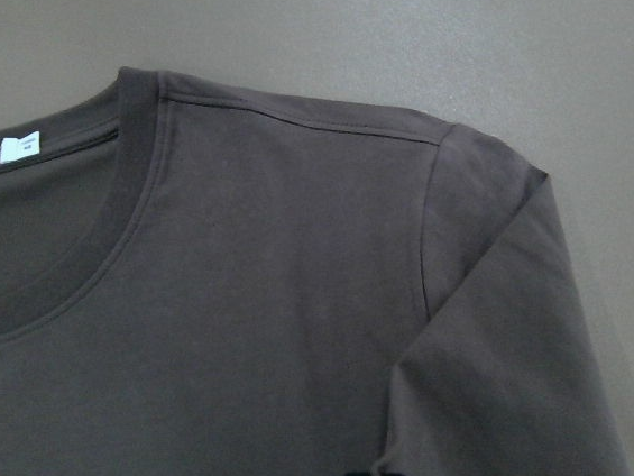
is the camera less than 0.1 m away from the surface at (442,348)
No.
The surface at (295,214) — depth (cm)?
That's 22.4 cm.
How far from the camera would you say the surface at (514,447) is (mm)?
Roughly 188 mm from the viewpoint.
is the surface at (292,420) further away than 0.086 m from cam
Yes.
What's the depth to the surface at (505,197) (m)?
Roughly 0.215 m from the viewpoint.
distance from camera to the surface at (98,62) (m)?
It's about 0.255 m away.
